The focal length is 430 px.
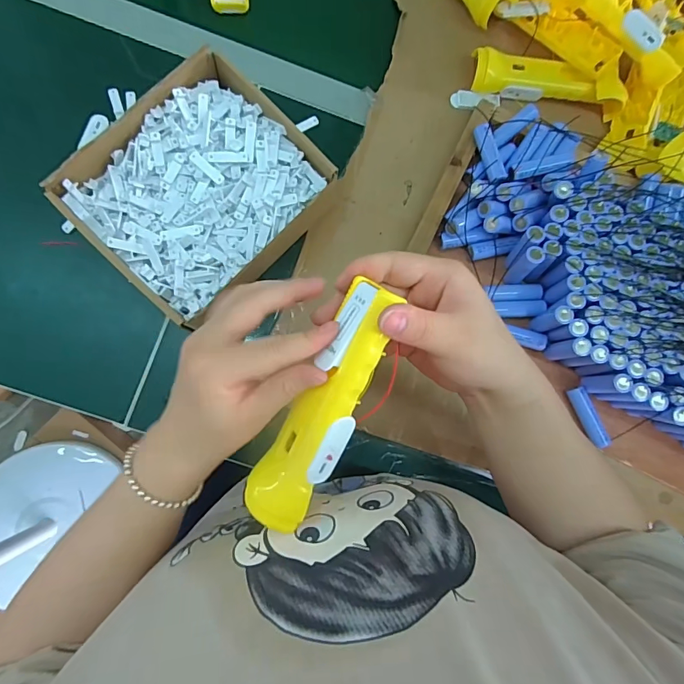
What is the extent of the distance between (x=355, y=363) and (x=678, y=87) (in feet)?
1.933

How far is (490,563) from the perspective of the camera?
0.241m

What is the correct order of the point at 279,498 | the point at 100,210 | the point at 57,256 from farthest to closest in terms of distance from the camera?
the point at 57,256 > the point at 100,210 > the point at 279,498

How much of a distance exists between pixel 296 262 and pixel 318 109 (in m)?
0.183

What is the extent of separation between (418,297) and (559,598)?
0.183m

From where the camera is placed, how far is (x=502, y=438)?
1.020 feet

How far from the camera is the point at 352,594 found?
0.233m

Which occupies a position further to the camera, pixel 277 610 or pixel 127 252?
pixel 127 252

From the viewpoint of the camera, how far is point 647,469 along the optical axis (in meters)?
0.459

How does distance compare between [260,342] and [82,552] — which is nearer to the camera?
[260,342]

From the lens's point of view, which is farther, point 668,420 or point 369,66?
point 369,66

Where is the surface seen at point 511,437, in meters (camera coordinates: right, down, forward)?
(0.121, 0.068, 0.305)

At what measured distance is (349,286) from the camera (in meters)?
0.262

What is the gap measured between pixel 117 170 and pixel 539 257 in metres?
0.410

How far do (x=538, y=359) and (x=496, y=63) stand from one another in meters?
0.340

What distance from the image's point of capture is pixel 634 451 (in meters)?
0.456

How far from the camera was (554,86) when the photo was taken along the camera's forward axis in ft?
1.614

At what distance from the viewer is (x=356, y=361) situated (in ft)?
0.811

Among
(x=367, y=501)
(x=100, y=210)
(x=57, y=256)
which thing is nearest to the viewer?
(x=367, y=501)

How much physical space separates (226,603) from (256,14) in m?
0.653

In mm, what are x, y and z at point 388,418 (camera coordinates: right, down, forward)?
(49, 80, 447)

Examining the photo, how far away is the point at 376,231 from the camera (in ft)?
1.547

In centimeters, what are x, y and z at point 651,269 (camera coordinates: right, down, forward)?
(30.2, -7.1, 41.6)
